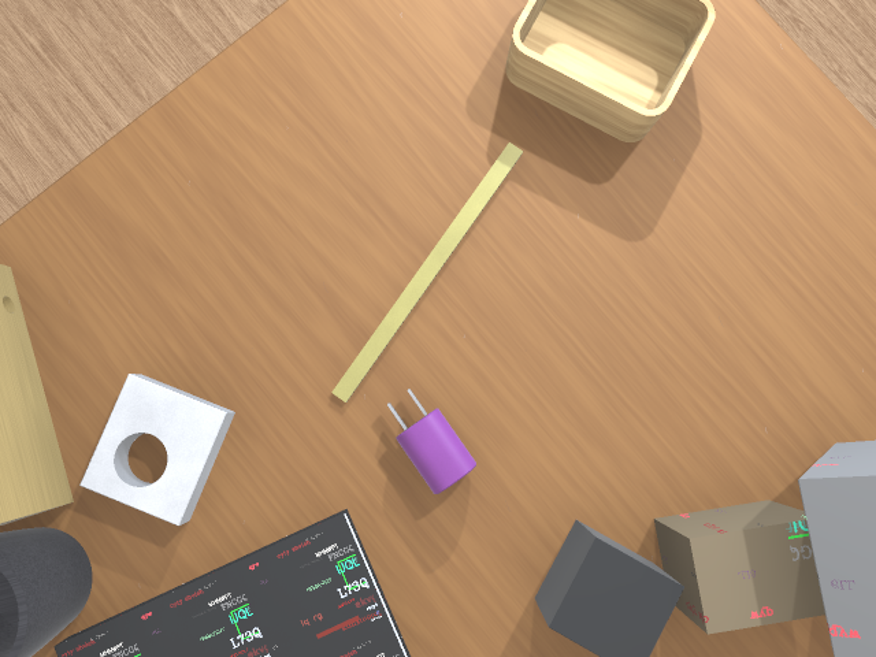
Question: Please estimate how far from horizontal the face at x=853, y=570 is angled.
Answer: 39°.

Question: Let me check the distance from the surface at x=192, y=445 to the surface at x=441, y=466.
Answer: 127 millimeters.

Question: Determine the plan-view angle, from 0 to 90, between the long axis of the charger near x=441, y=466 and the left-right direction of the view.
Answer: 55°.

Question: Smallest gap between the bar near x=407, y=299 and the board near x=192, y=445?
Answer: 53 millimeters.

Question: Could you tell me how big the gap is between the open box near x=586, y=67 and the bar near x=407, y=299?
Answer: 32 millimeters.

